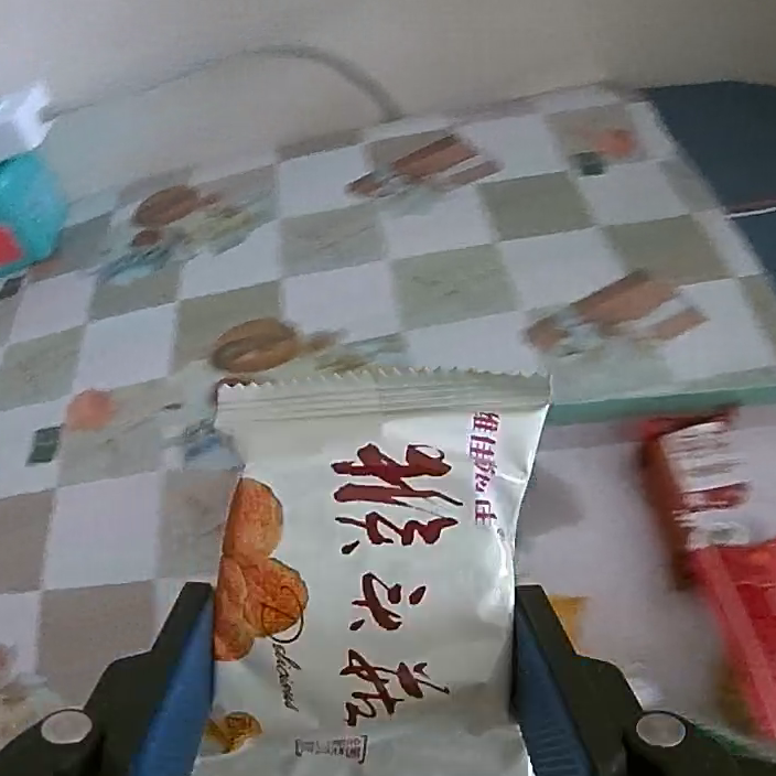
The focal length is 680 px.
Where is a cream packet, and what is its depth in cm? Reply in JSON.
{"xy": [364, 595], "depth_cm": 10.9}
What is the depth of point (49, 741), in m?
0.07
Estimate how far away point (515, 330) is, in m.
0.35
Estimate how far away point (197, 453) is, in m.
0.34
